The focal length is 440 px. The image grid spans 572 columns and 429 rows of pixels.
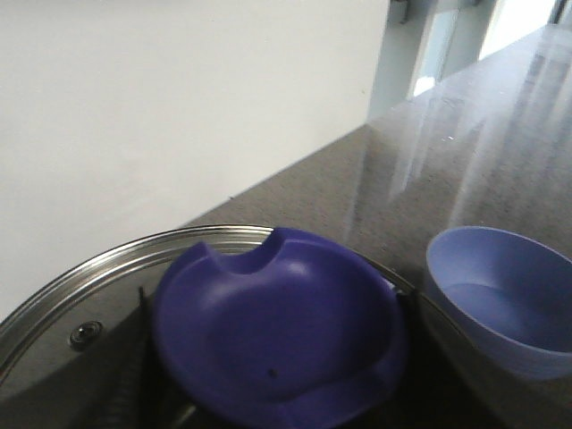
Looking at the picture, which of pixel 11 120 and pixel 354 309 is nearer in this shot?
pixel 354 309

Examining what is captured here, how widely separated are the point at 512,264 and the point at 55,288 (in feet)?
1.341

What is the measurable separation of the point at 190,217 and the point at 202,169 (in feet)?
0.199

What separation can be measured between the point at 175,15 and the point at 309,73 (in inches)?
9.44

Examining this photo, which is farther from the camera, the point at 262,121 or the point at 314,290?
the point at 262,121

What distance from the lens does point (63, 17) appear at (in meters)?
0.305

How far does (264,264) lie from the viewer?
126 mm

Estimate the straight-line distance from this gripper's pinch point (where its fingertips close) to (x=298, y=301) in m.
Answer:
0.007

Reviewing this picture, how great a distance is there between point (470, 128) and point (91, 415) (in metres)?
0.845

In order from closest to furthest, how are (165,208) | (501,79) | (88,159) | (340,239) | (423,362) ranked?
(423,362)
(88,159)
(165,208)
(340,239)
(501,79)

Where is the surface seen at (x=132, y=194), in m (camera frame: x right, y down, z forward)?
(-0.146, -0.002, 0.421)

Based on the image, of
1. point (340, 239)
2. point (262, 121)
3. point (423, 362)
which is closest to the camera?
point (423, 362)

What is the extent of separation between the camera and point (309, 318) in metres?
0.117

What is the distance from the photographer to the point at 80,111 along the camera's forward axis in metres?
0.344

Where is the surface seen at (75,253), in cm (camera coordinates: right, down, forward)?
(-18.6, 5.0, 39.1)

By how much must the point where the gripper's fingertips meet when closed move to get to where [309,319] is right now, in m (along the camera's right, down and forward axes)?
(0.007, -0.001, 0.001)

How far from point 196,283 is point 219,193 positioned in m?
0.427

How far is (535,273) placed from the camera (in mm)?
425

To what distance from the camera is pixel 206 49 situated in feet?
1.385

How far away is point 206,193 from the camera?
1.695ft

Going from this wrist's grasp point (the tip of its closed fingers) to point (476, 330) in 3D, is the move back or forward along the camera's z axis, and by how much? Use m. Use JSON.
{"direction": "forward", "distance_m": 0.220}

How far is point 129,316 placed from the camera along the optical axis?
0.095 metres

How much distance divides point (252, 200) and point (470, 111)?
0.565 meters

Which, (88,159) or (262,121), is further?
(262,121)

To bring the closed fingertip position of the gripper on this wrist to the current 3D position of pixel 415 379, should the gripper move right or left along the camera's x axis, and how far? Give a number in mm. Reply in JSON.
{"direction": "right", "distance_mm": 31}

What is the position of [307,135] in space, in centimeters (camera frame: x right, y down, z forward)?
(3.2, -9.1, 65.5)

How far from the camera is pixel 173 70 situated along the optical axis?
401 mm
